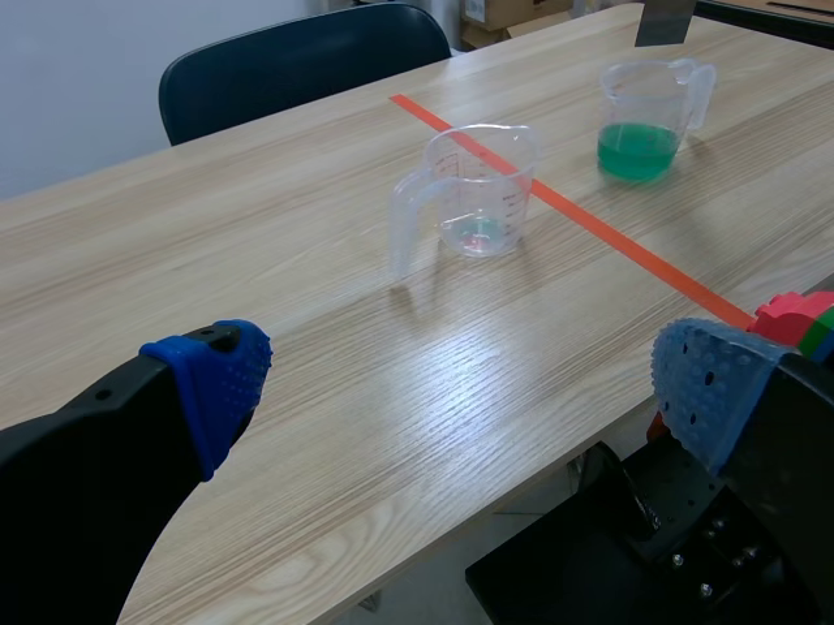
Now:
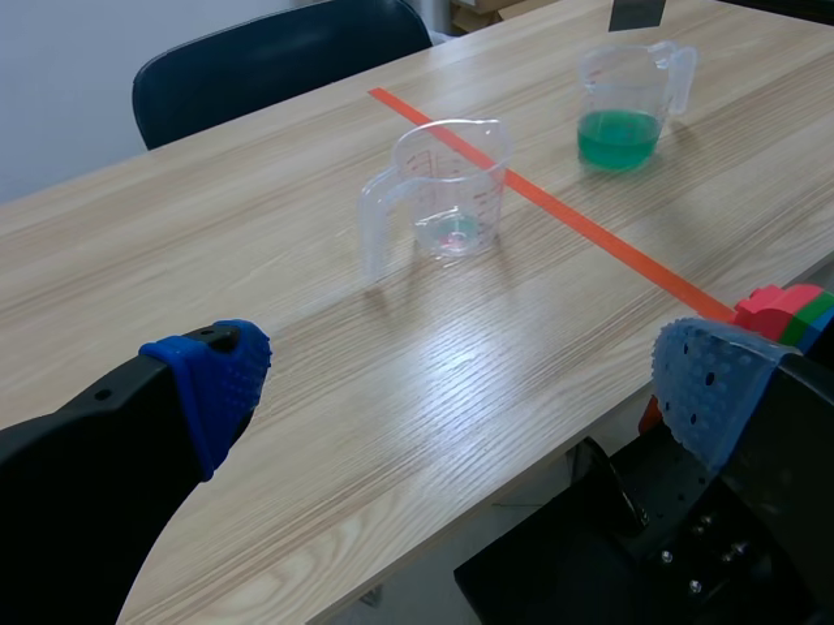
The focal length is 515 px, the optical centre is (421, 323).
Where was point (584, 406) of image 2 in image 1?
[609, 403]
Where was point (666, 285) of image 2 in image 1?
[686, 291]
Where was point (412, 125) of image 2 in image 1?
[434, 131]
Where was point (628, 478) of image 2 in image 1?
[639, 483]
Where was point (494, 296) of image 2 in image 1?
[518, 296]
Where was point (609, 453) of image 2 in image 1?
[621, 457]
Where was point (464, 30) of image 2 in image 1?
[473, 46]
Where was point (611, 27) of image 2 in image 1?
[637, 43]
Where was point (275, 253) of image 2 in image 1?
[301, 248]
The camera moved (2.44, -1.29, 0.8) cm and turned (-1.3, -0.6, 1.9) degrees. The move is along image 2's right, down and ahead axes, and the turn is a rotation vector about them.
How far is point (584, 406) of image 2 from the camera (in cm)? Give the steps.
Same point in image 1: (609, 403)
Lens distortion: small
Without the rotation = (609, 403) rotated by (1.3, 0.6, -1.9) degrees = (617, 385)
Disparity in x = 617 - 584 = 33 px
Pixels from centre = 617 - 421 = 196 px
Depth = (focal length × move right - pixels from centre × move ahead) / disparity = (515 × 2.44 - 196 × 0.8) / 33 = (1256.6 - 156.8) / 33 = 1099.8 / 33 = 33.3 cm
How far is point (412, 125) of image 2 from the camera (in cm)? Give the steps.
Same point in image 1: (434, 131)
Lens distortion: small
Without the rotation = (434, 131) rotated by (1.3, 0.6, -1.9) degrees = (433, 117)
Disparity in x = 433 - 412 = 21 px
Pixels from centre = 433 - 421 = 12 px
Depth = (focal length × move right - pixels from centre × move ahead) / disparity = (515 × 2.44 - 12 × 0.8) / 21 = (1256.6 - 9.6) / 21 = 1247 / 21 = 59.4 cm
